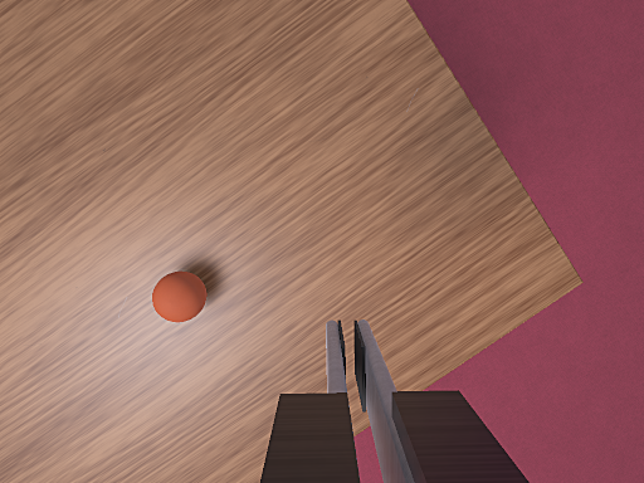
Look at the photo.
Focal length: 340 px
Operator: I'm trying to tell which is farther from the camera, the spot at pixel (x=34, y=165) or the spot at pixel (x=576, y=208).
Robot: The spot at pixel (x=576, y=208).
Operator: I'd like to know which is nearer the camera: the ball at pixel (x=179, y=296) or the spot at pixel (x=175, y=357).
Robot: The ball at pixel (x=179, y=296).
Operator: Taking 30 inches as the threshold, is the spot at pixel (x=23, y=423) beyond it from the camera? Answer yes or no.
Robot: No.
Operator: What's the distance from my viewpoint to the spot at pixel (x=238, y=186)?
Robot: 11 inches.
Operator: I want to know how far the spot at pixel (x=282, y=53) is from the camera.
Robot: 11 inches.
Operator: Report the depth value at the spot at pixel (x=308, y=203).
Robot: 11 inches.
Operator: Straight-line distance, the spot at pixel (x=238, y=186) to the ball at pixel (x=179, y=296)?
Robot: 4 inches.
